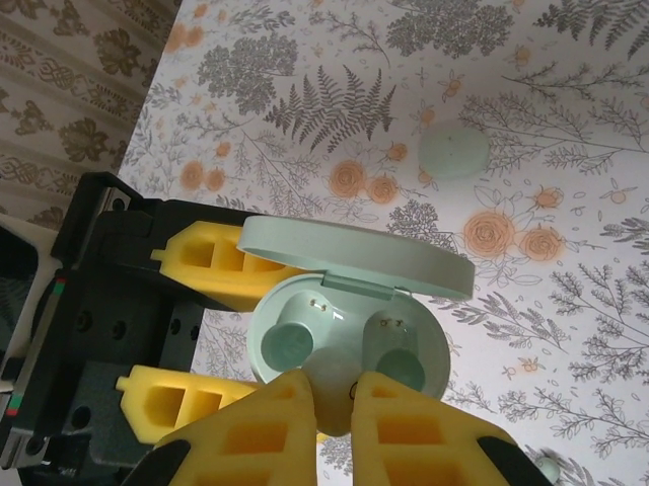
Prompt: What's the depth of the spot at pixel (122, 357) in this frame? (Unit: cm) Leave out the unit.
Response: 13.6

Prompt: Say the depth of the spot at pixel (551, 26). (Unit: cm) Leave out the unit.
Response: 34.3

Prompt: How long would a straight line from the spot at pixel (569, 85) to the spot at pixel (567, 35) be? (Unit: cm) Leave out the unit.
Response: 4.6

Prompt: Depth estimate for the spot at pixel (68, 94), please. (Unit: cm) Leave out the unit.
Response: 55.5

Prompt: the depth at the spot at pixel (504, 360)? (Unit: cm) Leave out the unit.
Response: 32.0

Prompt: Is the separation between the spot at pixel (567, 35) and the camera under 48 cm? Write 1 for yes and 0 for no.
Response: 1

